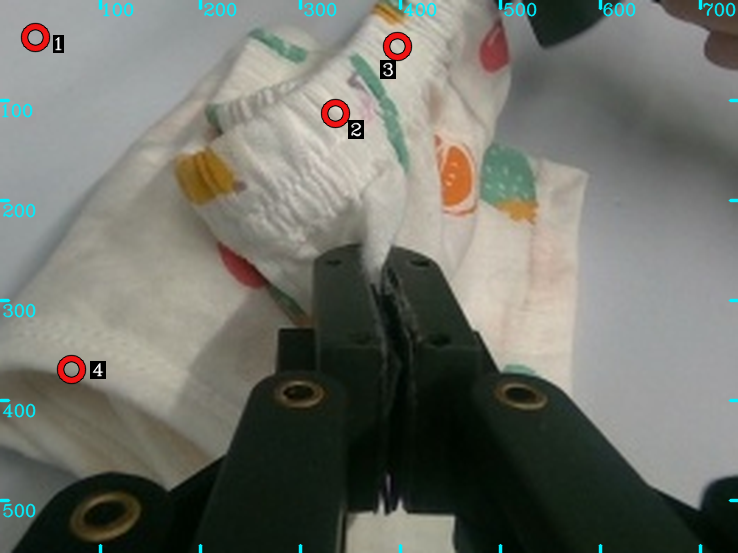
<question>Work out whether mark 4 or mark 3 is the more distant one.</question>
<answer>mark 3</answer>
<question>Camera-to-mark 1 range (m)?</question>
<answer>0.17</answer>
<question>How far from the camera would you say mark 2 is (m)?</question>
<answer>0.10</answer>
